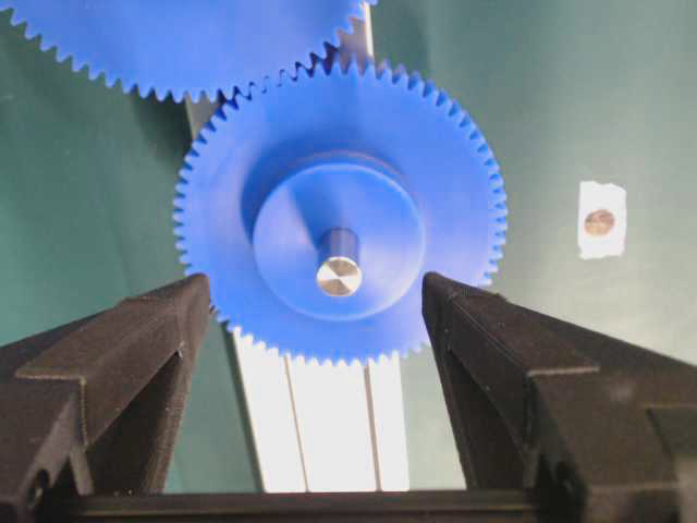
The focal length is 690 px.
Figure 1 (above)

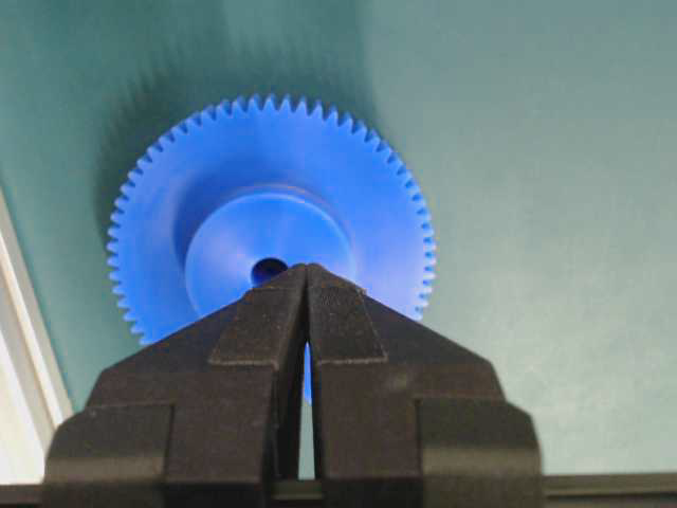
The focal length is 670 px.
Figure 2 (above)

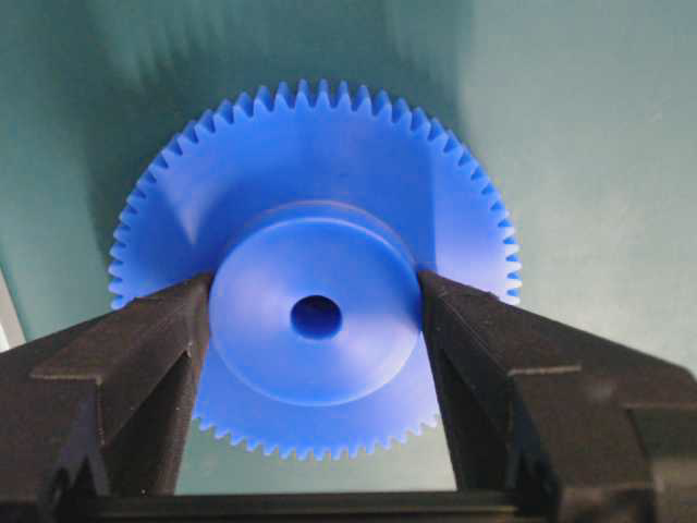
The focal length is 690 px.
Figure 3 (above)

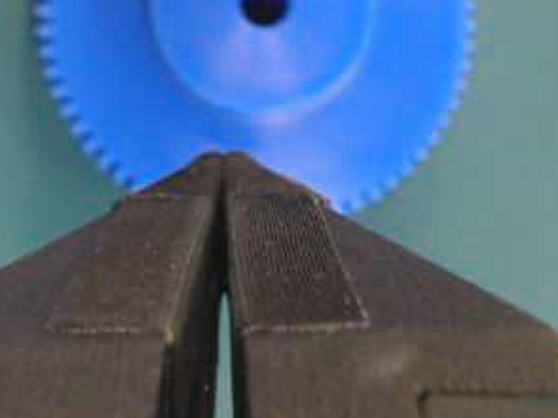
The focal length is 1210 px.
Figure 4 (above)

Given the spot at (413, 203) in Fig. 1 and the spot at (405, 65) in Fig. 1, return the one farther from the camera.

the spot at (405, 65) in Fig. 1

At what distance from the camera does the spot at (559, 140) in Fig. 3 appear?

0.175 metres

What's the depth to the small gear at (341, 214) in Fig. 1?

0.196 metres

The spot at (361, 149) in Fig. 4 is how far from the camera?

0.286 metres

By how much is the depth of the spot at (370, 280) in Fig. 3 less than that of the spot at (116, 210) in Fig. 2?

0.048 metres

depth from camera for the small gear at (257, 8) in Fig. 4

0.285 metres

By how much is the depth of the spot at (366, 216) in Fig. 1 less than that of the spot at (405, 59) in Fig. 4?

0.092 metres

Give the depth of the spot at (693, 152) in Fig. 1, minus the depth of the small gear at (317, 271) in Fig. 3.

0.076 metres

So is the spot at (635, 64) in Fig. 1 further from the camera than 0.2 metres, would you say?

yes

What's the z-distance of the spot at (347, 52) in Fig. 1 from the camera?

0.202 metres

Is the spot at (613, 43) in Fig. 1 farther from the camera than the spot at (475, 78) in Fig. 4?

no

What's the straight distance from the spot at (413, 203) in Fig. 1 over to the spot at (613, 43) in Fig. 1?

0.101 metres

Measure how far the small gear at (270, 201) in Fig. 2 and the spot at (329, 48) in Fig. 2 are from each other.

0.051 metres

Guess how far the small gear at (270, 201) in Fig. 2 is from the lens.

0.201 metres

